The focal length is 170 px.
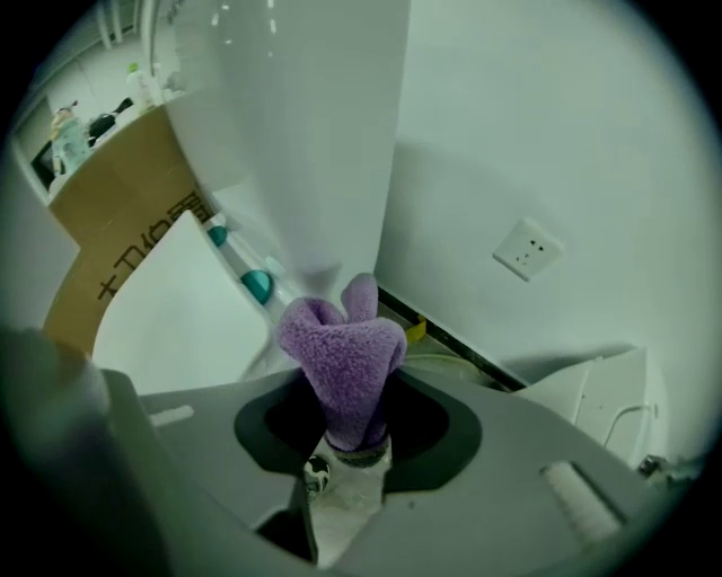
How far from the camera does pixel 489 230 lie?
0.769ft

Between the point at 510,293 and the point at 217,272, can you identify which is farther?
the point at 510,293

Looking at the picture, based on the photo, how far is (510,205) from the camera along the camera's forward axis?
187mm

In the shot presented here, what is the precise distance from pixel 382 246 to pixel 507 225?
280mm

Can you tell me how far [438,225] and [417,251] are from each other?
8.6 cm

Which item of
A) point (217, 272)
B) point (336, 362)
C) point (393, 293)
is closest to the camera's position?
point (336, 362)

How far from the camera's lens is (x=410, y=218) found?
12.69 inches

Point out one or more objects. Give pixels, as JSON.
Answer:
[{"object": "tank", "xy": [316, 123]}, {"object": "cloth", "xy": [344, 351]}, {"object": "wall socket", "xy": [529, 250]}]

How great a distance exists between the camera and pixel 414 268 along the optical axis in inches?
16.32

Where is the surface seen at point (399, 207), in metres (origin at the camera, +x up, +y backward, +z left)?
(0.148, -0.321, -0.081)

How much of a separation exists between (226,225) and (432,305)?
0.535 meters

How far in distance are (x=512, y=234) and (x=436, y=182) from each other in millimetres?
150

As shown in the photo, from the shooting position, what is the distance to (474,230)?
0.252 metres

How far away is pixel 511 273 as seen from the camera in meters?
0.249

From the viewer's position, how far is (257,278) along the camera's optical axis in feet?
0.722

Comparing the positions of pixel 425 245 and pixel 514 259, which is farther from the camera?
pixel 425 245

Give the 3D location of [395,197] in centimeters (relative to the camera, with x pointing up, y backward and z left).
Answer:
(16.4, -31.0, -7.0)

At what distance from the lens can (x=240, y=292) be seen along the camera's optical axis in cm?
17.3
